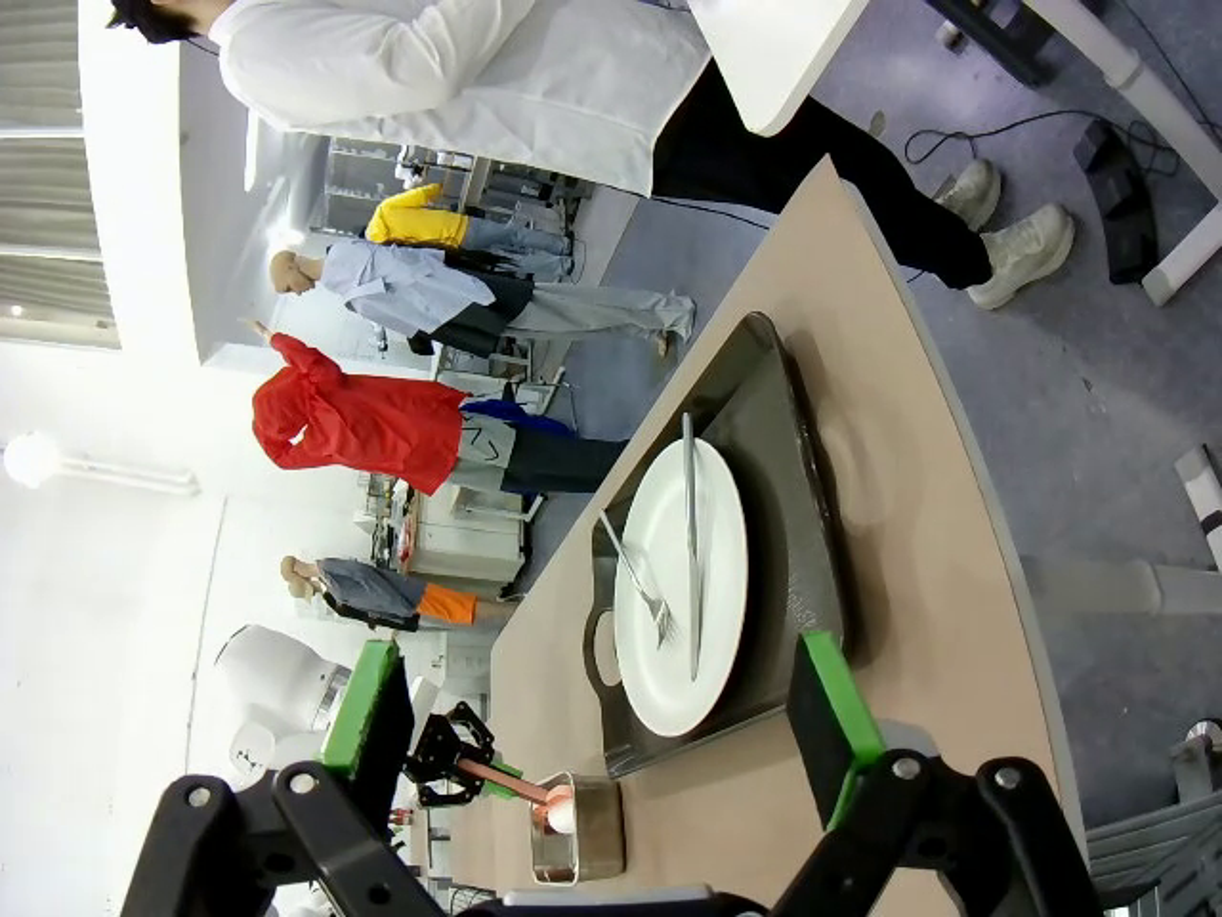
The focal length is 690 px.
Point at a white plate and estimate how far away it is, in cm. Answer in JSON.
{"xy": [669, 702], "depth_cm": 57.6}
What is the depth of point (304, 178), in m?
4.221
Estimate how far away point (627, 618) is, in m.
0.682
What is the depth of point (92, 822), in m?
3.606
